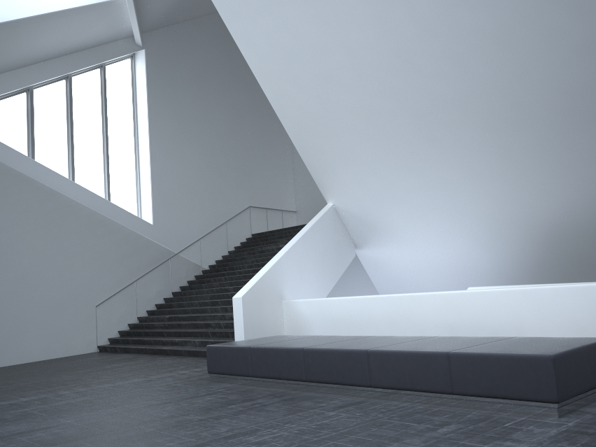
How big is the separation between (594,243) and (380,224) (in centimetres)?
619

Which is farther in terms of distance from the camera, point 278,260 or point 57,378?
point 278,260

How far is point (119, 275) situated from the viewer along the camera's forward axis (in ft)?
61.4

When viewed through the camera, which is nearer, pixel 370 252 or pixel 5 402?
pixel 5 402

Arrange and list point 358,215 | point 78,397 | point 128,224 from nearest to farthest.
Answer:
point 78,397
point 358,215
point 128,224

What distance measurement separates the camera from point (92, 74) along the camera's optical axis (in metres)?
19.5

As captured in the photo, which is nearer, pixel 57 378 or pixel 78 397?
pixel 78 397

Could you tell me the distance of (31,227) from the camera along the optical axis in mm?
16434

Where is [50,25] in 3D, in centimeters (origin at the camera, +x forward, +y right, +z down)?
(1599, -632, -506)

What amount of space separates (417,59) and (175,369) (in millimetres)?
7324

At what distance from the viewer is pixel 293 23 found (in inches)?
488

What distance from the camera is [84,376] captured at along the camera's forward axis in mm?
11920

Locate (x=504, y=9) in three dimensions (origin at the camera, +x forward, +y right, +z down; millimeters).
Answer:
(9193, 3107, -3229)

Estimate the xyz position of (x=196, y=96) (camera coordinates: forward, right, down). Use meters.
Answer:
(22.59, -3.67, -4.60)

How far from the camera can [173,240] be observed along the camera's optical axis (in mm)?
20741

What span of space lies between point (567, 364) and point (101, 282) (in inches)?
582

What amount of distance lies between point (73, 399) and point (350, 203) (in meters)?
10.1

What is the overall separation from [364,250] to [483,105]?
905 cm

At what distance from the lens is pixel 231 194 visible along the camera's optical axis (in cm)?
2365

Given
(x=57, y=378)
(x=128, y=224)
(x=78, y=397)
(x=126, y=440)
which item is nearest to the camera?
(x=126, y=440)

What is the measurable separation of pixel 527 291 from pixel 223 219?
48.4ft

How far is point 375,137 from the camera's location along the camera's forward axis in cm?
1402

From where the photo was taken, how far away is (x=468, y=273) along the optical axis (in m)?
16.8
